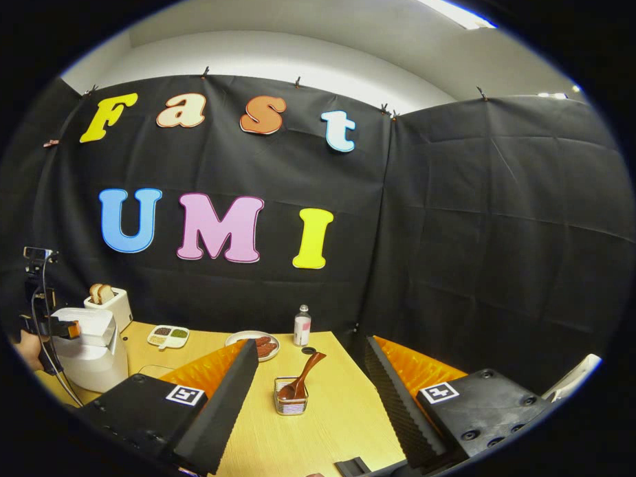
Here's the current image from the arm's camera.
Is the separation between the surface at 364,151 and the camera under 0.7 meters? no
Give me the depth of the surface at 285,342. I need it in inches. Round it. The camera is 30 inches from the surface at 285,342.
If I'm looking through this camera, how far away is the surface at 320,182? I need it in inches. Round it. About 39 inches from the camera.
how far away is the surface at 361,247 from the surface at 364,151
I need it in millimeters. Somewhere around 583 millimeters.
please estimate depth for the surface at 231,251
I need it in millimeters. About 876 millimeters from the camera.
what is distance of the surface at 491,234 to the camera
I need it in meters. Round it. Roughly 0.62 meters from the viewpoint.
